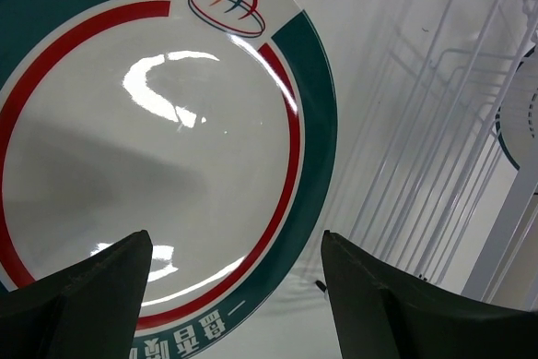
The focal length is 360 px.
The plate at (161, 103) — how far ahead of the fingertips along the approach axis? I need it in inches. The plate at (161, 103): 2.1 in.
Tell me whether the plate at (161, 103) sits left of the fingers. yes
